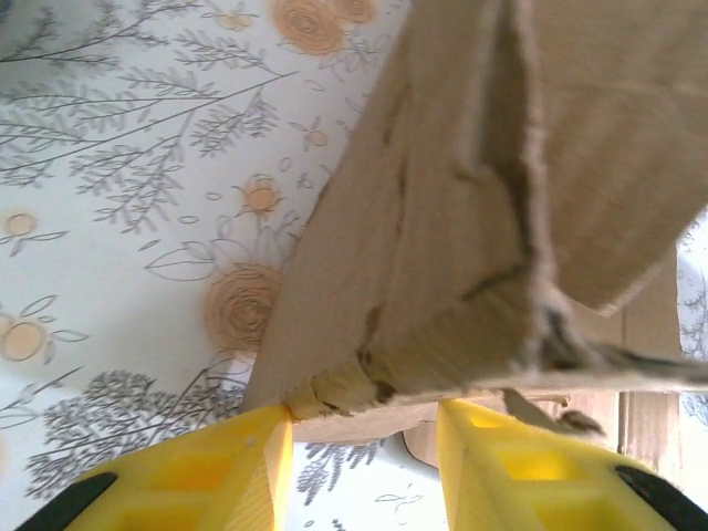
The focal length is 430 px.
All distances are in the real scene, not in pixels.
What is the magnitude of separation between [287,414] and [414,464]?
11.7 cm

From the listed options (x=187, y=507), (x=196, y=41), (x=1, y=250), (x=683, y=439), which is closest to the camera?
(x=187, y=507)

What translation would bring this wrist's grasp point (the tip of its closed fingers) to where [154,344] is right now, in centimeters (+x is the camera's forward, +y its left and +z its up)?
(6.6, 7.7, 0.5)

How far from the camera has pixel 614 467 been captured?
6.3 cm

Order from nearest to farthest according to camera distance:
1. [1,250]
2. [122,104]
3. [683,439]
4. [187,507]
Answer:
[187,507] → [1,250] → [122,104] → [683,439]

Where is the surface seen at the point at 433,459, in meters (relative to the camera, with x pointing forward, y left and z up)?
(0.187, -0.033, -0.084)

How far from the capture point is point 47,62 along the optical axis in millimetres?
176

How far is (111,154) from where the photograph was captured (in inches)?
6.91

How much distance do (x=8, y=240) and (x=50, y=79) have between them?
0.072 m

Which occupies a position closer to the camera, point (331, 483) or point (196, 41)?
point (331, 483)

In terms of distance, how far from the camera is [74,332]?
150mm

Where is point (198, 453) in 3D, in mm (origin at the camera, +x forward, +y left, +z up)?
(71, 27, -31)

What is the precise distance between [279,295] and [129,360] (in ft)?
0.197

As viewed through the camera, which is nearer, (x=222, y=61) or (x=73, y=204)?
(x=73, y=204)

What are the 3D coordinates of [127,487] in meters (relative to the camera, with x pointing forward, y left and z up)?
(0.061, 0.033, -0.032)

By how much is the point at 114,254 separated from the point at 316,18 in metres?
0.180

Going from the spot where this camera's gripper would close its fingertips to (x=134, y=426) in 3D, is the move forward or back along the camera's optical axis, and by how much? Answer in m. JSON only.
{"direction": "forward", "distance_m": 0.055}

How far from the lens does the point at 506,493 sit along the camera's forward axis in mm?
58

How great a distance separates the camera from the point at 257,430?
0.078 metres

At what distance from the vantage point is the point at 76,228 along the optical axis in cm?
16.1

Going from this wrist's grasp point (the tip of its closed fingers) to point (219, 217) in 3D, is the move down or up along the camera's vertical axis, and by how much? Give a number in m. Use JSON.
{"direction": "up", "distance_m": 0.055}

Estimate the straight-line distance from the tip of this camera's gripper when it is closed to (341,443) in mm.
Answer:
89

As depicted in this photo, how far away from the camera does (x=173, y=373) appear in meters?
0.159

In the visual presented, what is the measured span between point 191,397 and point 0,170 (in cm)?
10.9

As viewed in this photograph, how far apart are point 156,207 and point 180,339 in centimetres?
5.5

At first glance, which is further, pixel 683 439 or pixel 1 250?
pixel 683 439

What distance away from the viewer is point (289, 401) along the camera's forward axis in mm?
97
